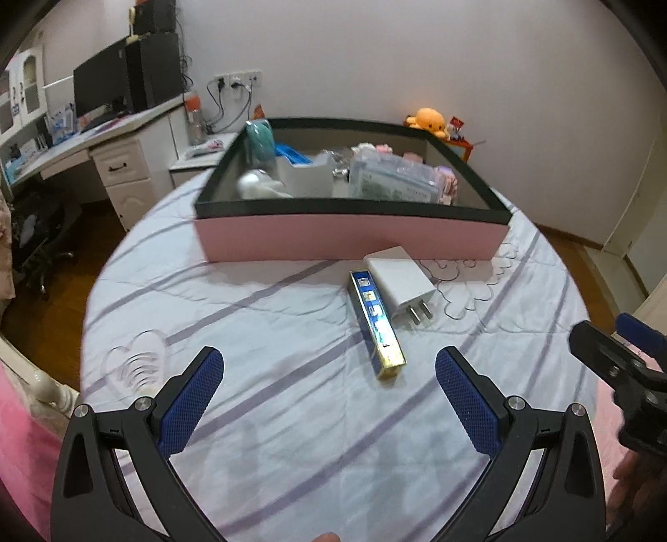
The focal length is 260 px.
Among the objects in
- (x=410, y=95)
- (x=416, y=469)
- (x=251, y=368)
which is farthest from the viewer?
(x=410, y=95)

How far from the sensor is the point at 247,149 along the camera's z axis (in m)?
0.308

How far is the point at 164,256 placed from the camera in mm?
199

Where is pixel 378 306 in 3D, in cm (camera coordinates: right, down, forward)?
(3.0, 2.4, 16.7)

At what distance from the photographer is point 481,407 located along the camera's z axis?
2.59 inches

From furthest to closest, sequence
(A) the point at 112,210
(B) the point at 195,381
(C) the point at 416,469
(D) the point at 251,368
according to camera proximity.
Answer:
(A) the point at 112,210
(D) the point at 251,368
(C) the point at 416,469
(B) the point at 195,381

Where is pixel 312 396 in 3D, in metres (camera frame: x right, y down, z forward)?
(-0.012, 0.073, 0.138)

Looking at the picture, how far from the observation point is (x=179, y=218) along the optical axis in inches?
9.33

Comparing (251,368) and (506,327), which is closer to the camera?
(251,368)

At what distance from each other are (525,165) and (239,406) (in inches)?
74.31

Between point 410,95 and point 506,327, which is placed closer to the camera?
point 506,327

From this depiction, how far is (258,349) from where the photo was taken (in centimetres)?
15.5

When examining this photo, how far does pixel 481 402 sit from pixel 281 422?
10.6 cm

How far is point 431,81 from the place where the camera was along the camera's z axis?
0.957 metres

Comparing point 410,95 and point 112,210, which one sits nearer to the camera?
point 410,95

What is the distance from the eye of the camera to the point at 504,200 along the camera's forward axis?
333 millimetres

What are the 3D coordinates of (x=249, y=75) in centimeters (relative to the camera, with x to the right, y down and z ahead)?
(-40.1, -95.1, 93.3)

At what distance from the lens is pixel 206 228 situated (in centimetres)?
17.9

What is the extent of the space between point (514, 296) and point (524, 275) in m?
0.043

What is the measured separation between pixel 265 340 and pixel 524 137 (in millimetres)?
1766

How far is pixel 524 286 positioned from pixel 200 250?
0.317 m

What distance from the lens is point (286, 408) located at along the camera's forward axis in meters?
0.131

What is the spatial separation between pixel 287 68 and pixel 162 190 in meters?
0.803
